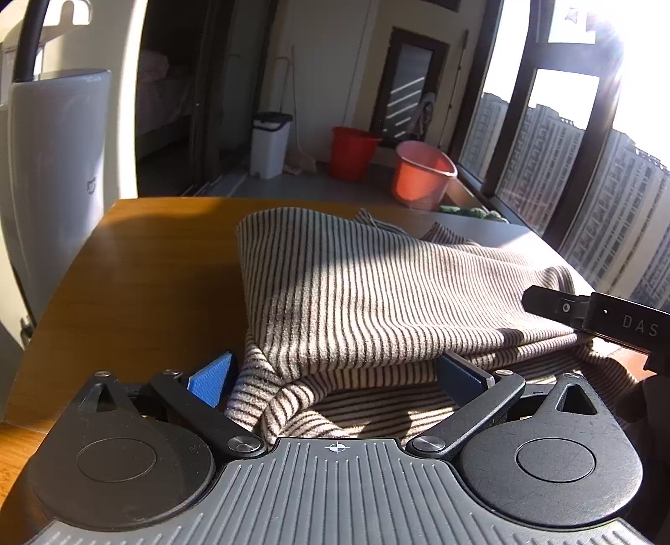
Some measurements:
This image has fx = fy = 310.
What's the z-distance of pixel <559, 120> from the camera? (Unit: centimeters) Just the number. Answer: 111.6
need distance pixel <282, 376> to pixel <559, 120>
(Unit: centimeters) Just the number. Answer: 171.5
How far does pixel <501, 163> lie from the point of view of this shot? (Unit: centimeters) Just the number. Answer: 163.4
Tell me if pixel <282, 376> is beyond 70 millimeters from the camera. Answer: Yes.
